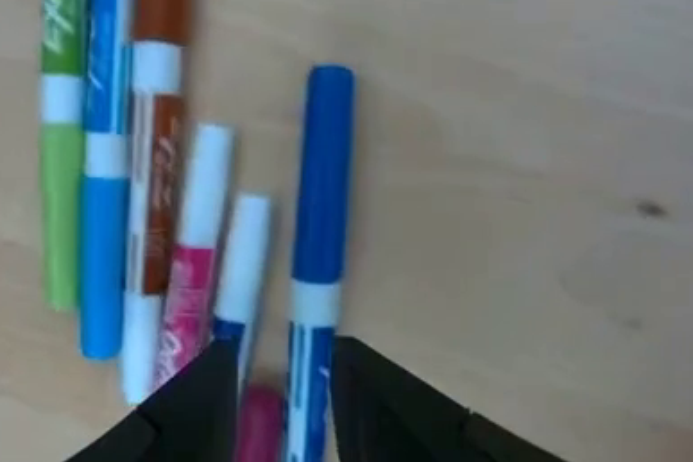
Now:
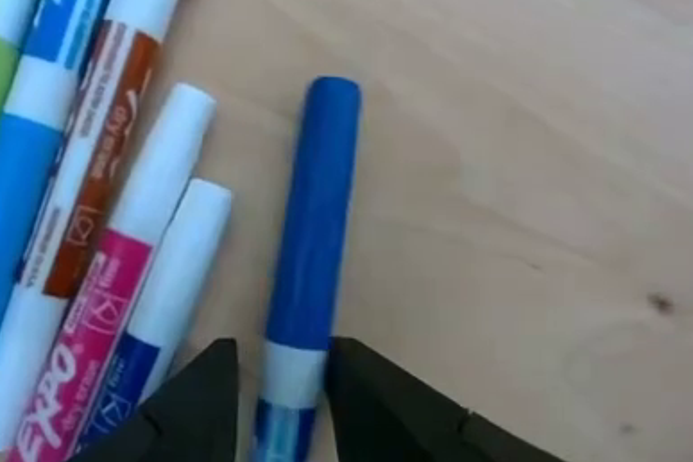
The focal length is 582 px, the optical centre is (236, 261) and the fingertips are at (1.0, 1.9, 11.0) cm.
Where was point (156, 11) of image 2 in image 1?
[166, 74]
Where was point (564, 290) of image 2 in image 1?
[559, 214]
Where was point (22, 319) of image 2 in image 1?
[135, 315]
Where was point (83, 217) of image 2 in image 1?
[154, 237]
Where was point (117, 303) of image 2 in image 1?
[198, 295]
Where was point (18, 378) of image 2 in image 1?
[144, 355]
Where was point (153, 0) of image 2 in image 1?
[160, 67]
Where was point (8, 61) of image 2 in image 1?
[78, 137]
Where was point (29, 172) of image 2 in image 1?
[112, 214]
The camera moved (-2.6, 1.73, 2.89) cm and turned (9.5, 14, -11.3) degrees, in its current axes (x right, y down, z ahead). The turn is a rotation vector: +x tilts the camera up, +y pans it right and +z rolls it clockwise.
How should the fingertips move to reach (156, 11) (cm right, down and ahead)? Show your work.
Same point in image 1: (166, 74)
Lens distortion: small
Corrected for the turn = (166, 74) rotated by (-9.5, -14, 11.3) degrees = (51, 145)
Parallax in y = 145 − 11 = 134 px
Pixels from centre = 145 − 261 = -116 px
Depth = (focal length × move down − pixels from centre × move ahead) ÷ parallax = (582 × 1.73 − (-116) × 2.89) ÷ 134 = (1006.86 − (-335.24)) ÷ 134 = 1342.1 ÷ 134 = 10.0 cm
Right of the camera = (x − centre x) × depth ÷ focal length = (156 − 236) × 10.0 ÷ 582 = -1.4 cm
Down from the camera = (y − centre y) × depth ÷ focal length = (11 − 261) × 10.0 ÷ 582 = -4.3 cm
Offset = (right, down, depth) − fingertips = (-1.4, -4.3, 10.0) − (1.0, 1.9, 11.0) = (-2.4, -6.2, -1.0) cm
Would the fingertips close on that exact spot? no
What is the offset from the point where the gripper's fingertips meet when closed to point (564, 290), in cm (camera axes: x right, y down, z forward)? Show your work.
Same point in image 1: (559, 214)
Lens distortion: small
Corrected for the turn = (559, 214) rotated by (-9.5, -14, 11.3) degrees = (388, 356)
Parallax in x = 388 − 564 = -176 px
Pixels from centre = 388 − 236 = 152 px
Depth = (focal length × move right − pixels from centre × move ahead) ÷ parallax = (582 × (-2.6) − 152 × 2.89) ÷ (-176) = (-1513.2 − 439.28) ÷ (-176) = -1952.48 ÷ (-176) = 11.1 cm
Right of the camera = (x − centre x) × depth ÷ focal length = (564 − 236) × 11.1 ÷ 582 = 6.3 cm
Down from the camera = (y − centre y) × depth ÷ focal length = (290 − 261) × 11.1 ÷ 582 = 0.6 cm
Offset = (right, down, depth) − fingertips = (6.3, 0.6, 11.1) − (1.0, 1.9, 11.0) = (5.3, -1.3, 0.1) cm
Would the fingertips close on that exact spot? no
